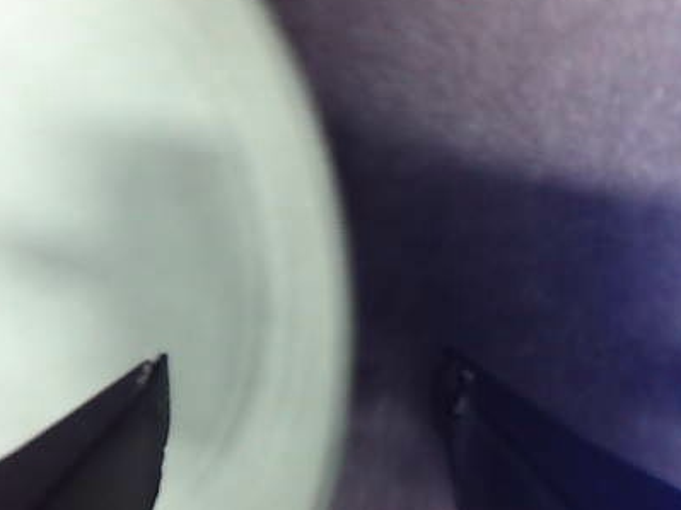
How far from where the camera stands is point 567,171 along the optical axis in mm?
124

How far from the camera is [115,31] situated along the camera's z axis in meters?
0.15

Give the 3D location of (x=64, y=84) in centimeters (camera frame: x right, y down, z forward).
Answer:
(-5.7, -3.5, 15.6)

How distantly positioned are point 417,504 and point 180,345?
5.6 centimetres

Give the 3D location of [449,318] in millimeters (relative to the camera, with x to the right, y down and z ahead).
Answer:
(19, 11, 138)

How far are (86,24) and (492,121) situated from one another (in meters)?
0.08

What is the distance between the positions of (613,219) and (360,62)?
0.05 metres

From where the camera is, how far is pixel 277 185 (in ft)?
0.46

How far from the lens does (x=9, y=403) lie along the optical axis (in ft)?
0.59

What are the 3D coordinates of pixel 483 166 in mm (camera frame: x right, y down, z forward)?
(24, -15, 129)

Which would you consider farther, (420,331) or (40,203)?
(40,203)

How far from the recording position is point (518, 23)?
12.2 centimetres

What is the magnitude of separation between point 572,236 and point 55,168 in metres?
0.10

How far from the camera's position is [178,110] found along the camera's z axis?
145 millimetres

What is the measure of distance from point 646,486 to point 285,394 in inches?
2.88

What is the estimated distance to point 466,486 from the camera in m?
0.12

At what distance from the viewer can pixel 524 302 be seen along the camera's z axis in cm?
13.1

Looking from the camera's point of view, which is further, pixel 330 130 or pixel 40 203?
pixel 40 203

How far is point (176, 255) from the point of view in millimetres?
152

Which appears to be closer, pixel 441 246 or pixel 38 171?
pixel 441 246
